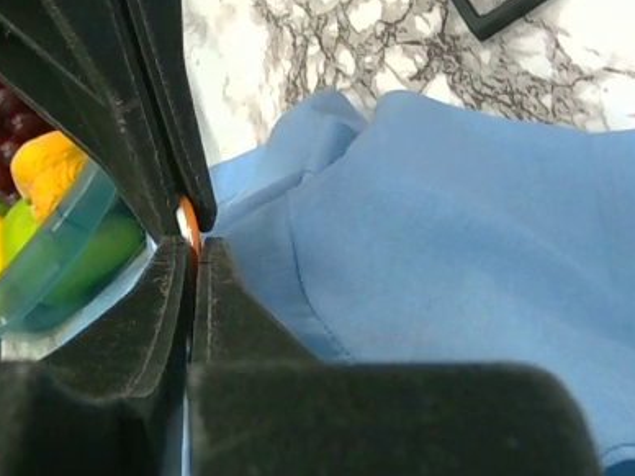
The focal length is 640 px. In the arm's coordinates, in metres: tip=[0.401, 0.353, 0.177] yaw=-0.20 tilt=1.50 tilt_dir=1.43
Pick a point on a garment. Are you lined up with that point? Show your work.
Garment: pixel (614, 290)
Where the gripper would land if lowered straight down: (467, 395)
Error right in the image ≈ 0.064 m
Error up in the image ≈ 0.018 m
Image right, in the arm's axes = (cos(yaw), sin(yaw)) = (cos(-0.20), sin(-0.20)) = (0.980, -0.199)
Image up, in the arm's axes = (-sin(yaw), cos(yaw)) = (0.199, 0.980)
Move = error right · image right + error up · image up = 0.064 · (0.980, -0.199) + 0.018 · (0.199, 0.980) = (0.066, 0.005) m
Goal = tip + move = (0.401, 0.353) + (0.066, 0.005) = (0.467, 0.358) m
Distance to move = √(0.066² + 0.005²) = 0.066 m
Lined up (within 0.02 m)? 0.066 ≥ 0.02, so no
